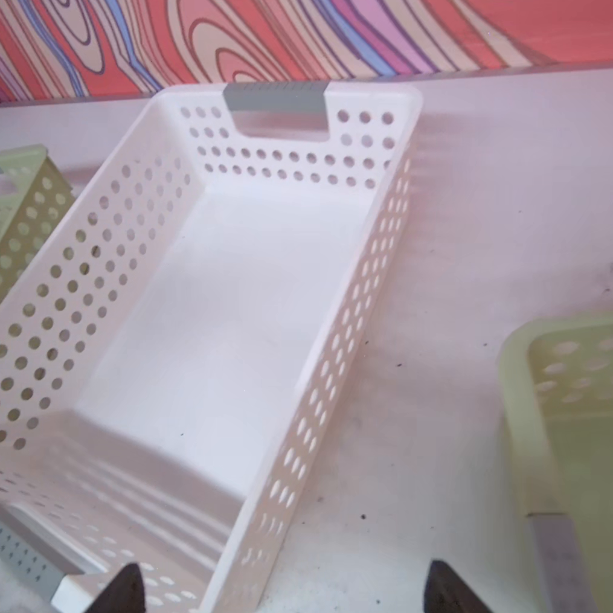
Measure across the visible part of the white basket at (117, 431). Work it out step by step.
Physical span ~ 29.9 cm
Edges: (34, 586), (393, 85)
Span in the image = sqrt((393 - 34)**2 + (586 - 85)**2) = 616 px
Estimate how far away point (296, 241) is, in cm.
31.1
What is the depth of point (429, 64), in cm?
38.7
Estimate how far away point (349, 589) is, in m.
0.207
